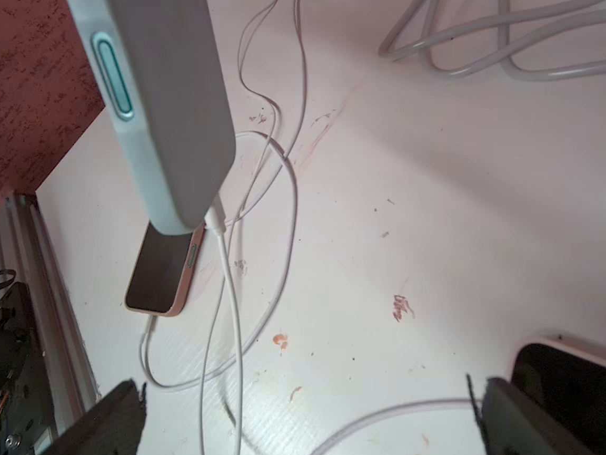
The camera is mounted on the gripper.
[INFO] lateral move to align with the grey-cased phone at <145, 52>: 4.4 centimeters left.
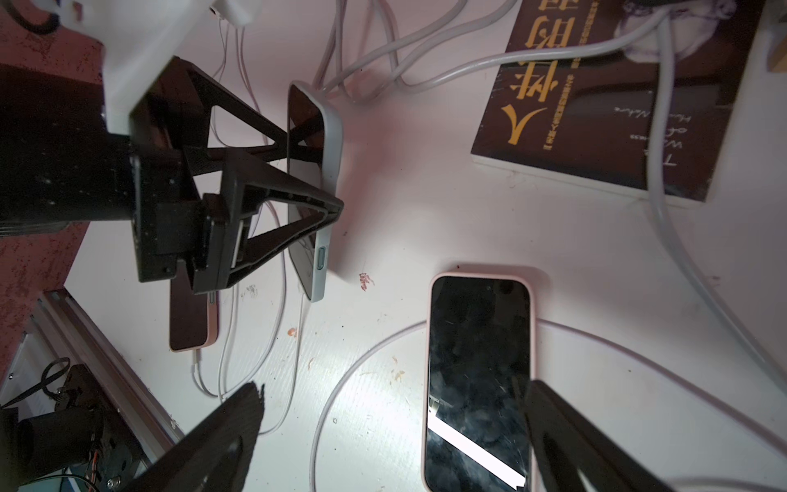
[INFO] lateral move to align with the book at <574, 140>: 13.3 centimeters right.
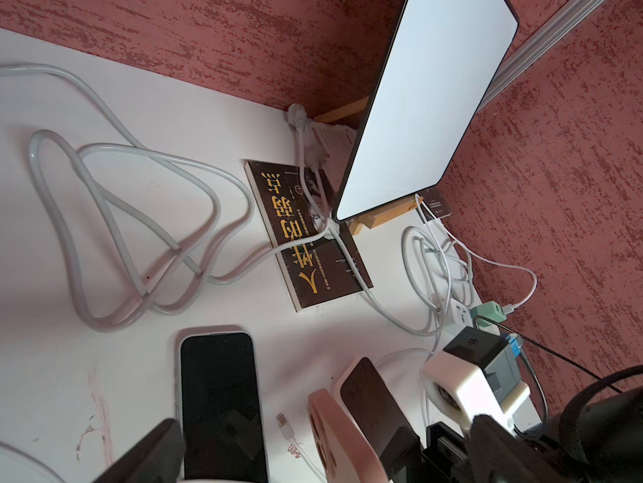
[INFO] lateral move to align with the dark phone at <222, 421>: 9.2 centimeters left.
